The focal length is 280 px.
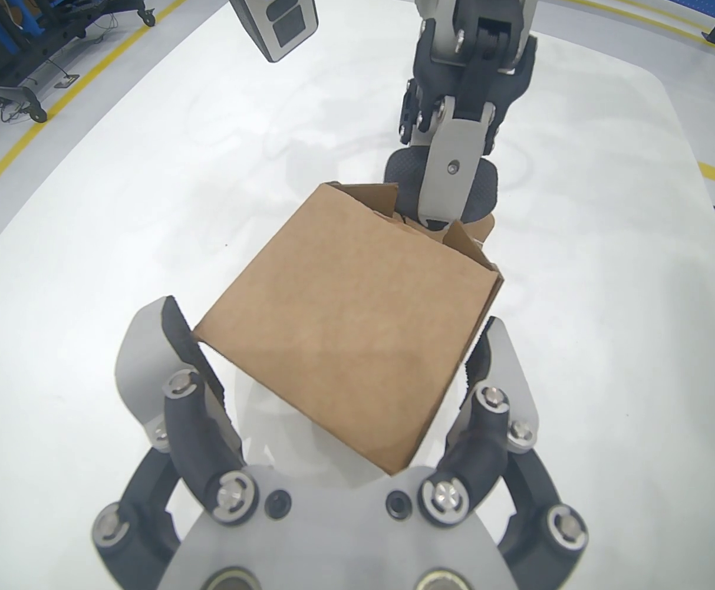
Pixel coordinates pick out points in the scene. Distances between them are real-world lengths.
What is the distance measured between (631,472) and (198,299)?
0.929 feet

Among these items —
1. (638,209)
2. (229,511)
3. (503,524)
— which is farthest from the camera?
(638,209)

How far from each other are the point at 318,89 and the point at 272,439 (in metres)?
0.315

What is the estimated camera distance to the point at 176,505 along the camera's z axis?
0.430 ft

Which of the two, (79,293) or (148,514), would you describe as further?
(79,293)

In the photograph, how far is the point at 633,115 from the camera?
0.302 metres

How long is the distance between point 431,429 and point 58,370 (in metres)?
0.230

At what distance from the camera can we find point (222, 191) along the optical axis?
0.721 feet

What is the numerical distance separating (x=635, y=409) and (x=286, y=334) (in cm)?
21.7

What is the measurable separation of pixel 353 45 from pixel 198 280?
32.3cm

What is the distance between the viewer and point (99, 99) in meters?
1.257

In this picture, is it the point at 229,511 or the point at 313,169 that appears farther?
the point at 313,169

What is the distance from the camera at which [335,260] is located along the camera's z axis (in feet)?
0.357

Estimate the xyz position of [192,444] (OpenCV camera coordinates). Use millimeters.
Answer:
(-40, 36, 63)

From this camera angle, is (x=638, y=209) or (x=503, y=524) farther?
(x=638, y=209)

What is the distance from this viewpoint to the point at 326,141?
0.249 m

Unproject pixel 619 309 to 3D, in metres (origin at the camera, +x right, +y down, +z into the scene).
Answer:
(0.184, 0.010, 0.198)

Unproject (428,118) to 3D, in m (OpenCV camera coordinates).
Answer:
(0.033, -0.083, 0.134)

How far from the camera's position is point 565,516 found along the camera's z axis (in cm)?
6.3

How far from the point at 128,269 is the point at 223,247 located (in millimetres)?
68

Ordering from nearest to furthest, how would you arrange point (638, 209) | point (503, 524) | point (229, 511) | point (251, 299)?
1. point (229, 511)
2. point (251, 299)
3. point (503, 524)
4. point (638, 209)

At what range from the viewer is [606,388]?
0.173m

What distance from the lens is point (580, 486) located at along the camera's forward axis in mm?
148
